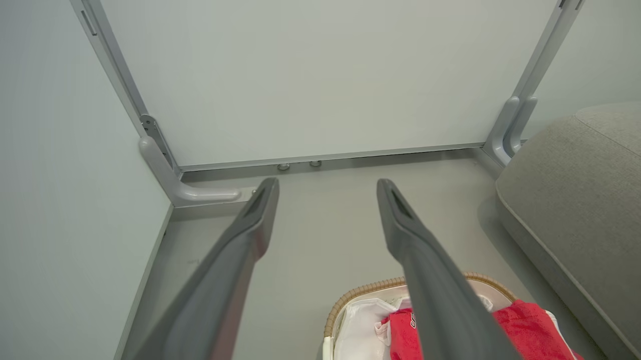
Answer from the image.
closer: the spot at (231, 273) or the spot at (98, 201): The spot at (231, 273).
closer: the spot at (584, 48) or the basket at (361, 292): The basket at (361, 292).
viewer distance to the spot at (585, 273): 0.38 metres.
